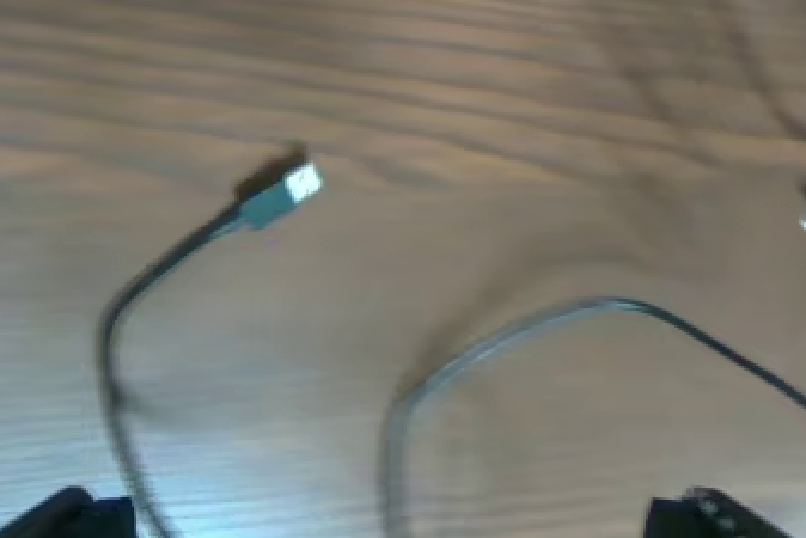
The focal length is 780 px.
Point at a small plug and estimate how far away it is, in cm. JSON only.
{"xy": [283, 185], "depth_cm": 32.2}
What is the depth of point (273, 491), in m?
0.318
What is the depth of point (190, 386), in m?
0.307
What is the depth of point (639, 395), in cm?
38.8
